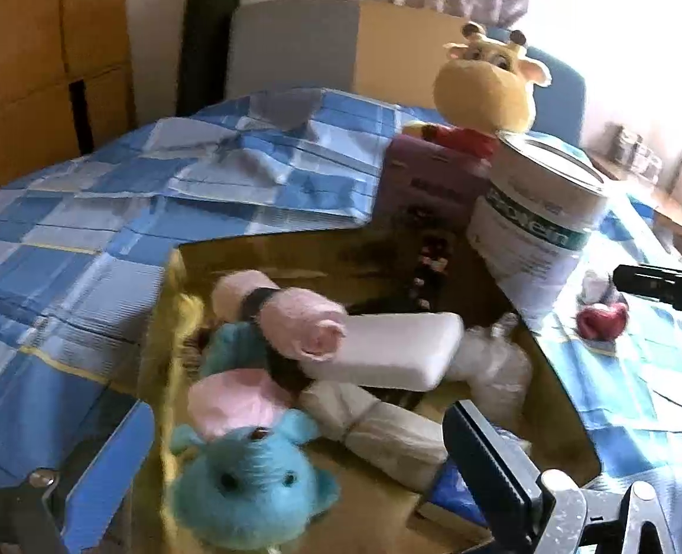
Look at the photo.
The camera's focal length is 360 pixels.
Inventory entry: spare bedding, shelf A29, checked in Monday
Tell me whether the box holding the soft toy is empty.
No, the box has several things in it.
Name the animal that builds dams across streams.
the beaver
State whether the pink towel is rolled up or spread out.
rolled up
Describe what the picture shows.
An open box holding a blue plush toy, a pink rolled towel and other items sits on a blue checked bedspread, with a tin and a giraffe-like plush toy behind it and gripper jaws in the foreground.
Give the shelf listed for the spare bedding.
shelf A29
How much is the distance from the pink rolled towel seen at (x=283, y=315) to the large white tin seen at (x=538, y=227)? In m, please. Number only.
0.217
